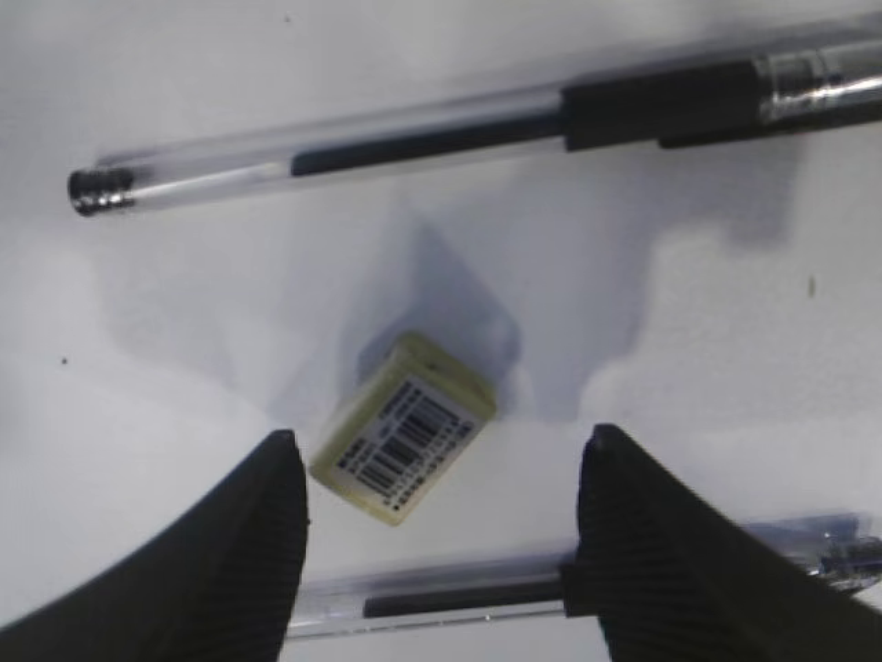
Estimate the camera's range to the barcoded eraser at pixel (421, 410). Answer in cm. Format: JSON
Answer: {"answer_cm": 12.3}
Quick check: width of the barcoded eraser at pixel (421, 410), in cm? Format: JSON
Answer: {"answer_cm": 2.2}
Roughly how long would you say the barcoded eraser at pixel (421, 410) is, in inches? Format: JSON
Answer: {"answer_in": 1.3}
